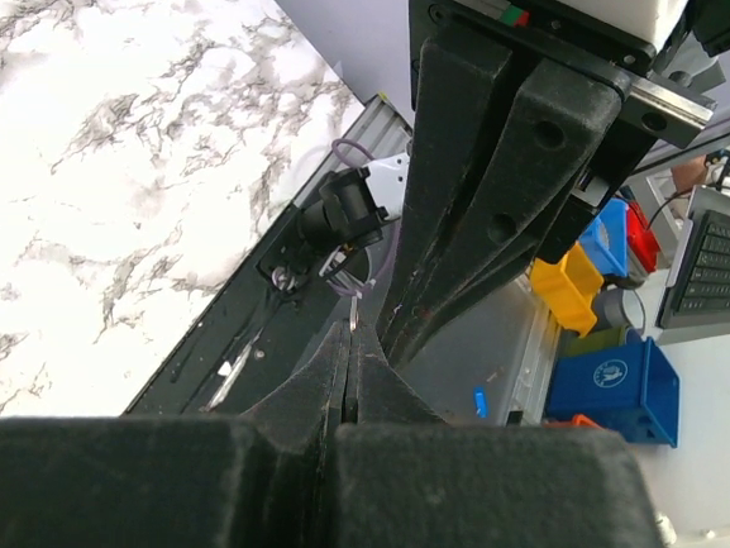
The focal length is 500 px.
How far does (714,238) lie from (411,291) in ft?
1.889

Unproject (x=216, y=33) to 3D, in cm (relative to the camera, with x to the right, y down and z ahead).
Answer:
(-19.3, -31.3, 64.4)

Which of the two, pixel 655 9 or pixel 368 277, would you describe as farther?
pixel 368 277

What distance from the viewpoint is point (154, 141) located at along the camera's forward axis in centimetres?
55.2

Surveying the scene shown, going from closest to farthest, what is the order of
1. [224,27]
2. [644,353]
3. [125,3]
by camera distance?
[125,3] → [224,27] → [644,353]

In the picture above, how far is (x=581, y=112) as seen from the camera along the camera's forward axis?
0.110m

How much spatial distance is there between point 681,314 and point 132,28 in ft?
2.404

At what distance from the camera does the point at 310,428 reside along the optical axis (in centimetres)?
7.3

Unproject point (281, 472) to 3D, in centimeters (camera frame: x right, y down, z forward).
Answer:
(-0.7, 1.8, 4.5)

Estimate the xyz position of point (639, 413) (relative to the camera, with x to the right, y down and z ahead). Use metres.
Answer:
(1.142, 0.579, 2.023)

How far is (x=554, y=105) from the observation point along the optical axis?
0.111 meters

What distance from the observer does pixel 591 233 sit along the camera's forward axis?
988mm

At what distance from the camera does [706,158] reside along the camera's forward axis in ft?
4.001

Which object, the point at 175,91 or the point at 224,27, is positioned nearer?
the point at 175,91

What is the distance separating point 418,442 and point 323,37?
847 millimetres

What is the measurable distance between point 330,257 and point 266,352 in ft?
0.517

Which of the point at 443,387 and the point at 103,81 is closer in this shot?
the point at 103,81

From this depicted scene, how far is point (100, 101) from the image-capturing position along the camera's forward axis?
523 mm

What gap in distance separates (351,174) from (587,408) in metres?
2.027

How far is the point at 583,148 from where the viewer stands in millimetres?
114

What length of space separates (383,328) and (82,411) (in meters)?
0.386

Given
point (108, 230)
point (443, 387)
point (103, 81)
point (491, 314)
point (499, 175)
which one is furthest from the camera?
point (491, 314)

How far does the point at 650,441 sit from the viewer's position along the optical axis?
211.2 cm
